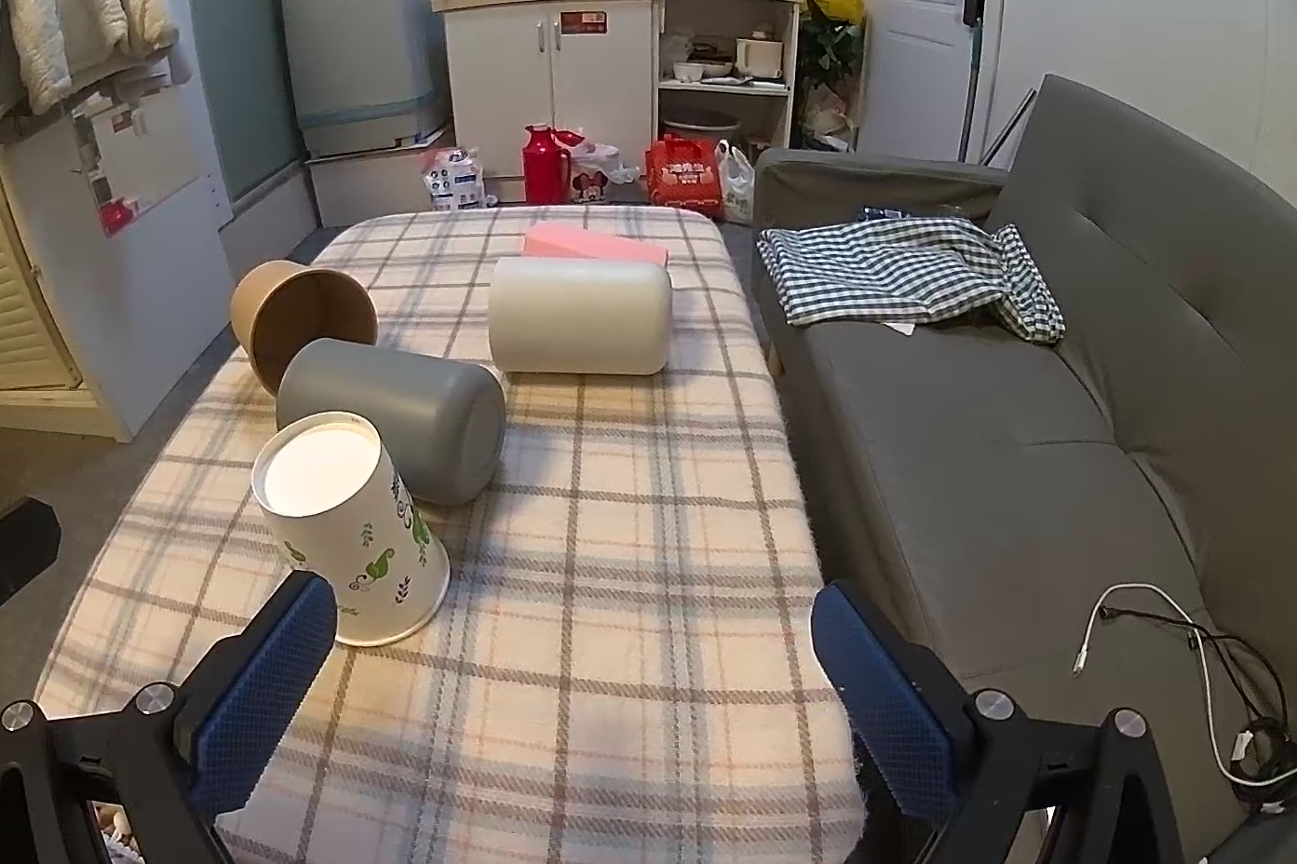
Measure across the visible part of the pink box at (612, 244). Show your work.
True span ≈ 9.6 cm
Edges: (525, 238), (666, 248)
Apparent span = √((666 - 525)² + (248 - 238)²) = 141 px
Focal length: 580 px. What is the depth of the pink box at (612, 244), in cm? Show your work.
Depth = focal length · true span / apparent span = 580 · 9.6 / 141 = 39.5 cm
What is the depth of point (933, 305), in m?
0.743
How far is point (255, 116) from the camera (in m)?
1.503
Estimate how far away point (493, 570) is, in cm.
25.1
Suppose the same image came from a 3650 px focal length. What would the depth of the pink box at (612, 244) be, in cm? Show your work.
Depth = focal length · true span / apparent span = 3650 · 9.6 / 141 = 248.5 cm
